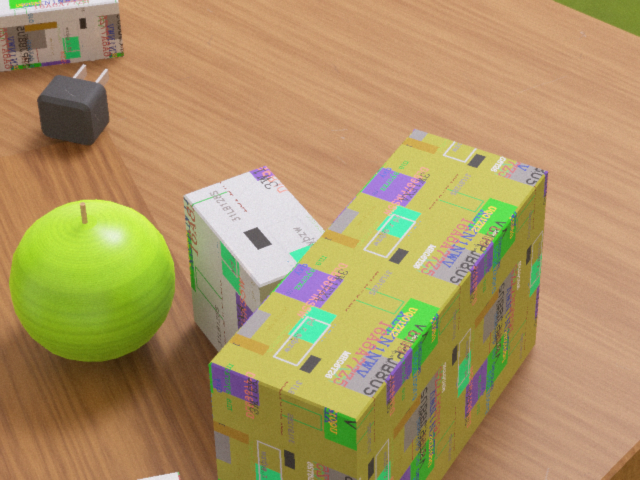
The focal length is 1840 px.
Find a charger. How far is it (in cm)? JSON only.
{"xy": [74, 108], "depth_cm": 92.5}
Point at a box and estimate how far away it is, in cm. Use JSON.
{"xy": [389, 325], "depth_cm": 68.9}
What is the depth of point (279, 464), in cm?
69.0
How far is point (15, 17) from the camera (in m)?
0.974
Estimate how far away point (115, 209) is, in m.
0.800
